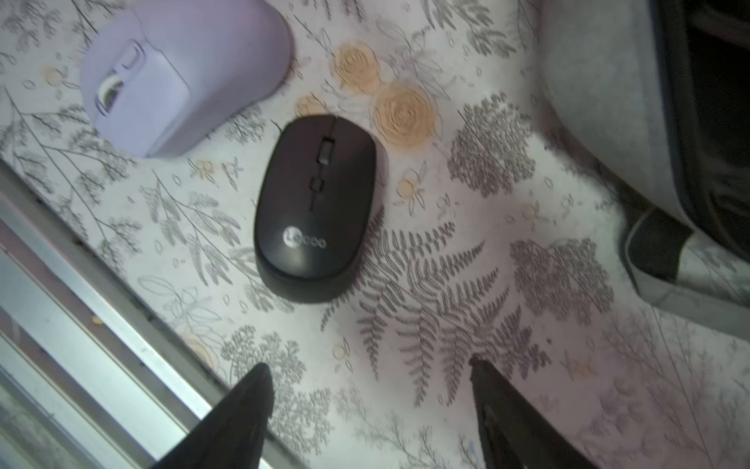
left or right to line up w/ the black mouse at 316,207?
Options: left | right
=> left
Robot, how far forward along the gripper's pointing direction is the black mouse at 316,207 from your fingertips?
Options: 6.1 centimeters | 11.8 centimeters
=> 6.1 centimeters
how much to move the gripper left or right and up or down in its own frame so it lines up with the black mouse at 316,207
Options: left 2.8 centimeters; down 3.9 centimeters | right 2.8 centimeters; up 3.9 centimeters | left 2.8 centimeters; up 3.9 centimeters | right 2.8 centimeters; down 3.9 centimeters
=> left 2.8 centimeters; up 3.9 centimeters
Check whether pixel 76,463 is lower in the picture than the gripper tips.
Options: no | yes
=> yes
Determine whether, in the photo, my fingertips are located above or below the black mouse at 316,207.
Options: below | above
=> below
